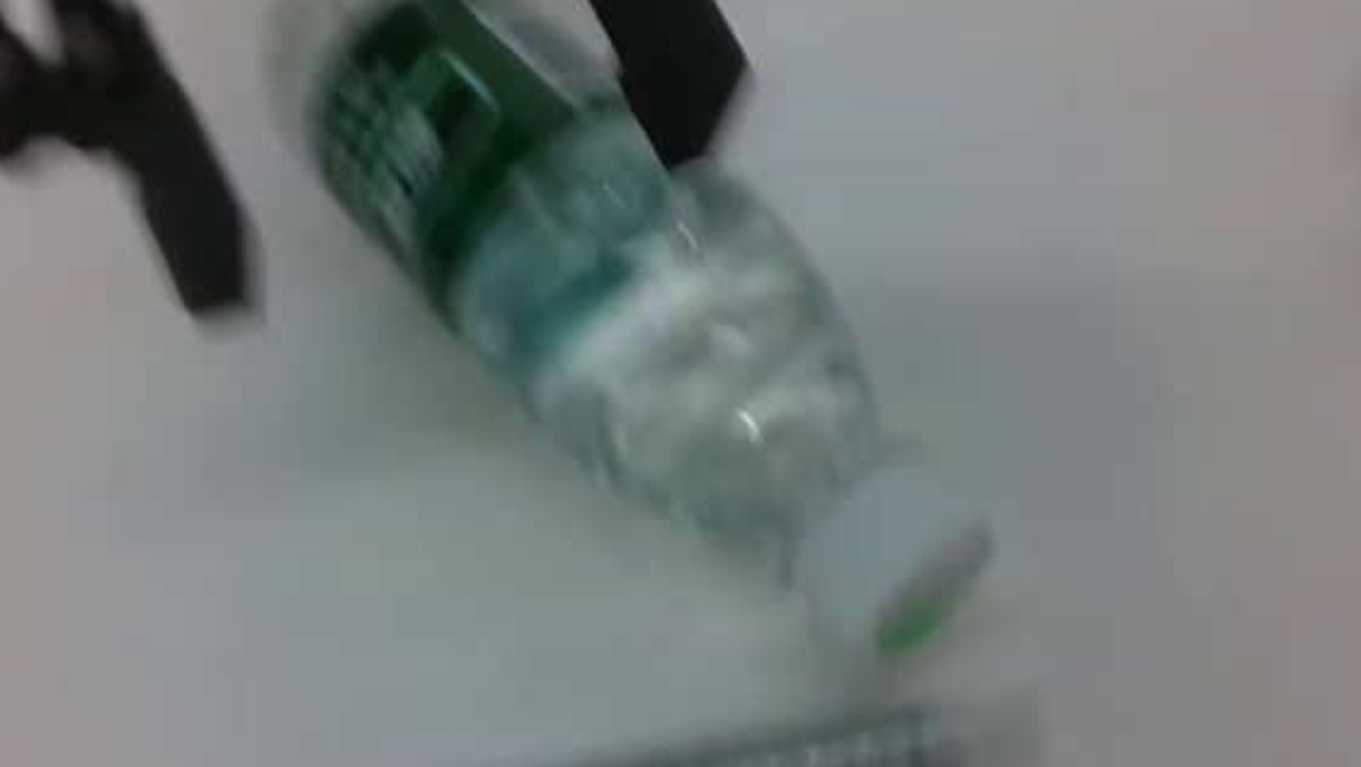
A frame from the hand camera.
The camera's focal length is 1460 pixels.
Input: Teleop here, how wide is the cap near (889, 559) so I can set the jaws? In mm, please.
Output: Around 31 millimeters across.
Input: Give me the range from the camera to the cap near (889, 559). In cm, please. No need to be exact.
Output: I'd say 23 centimeters.
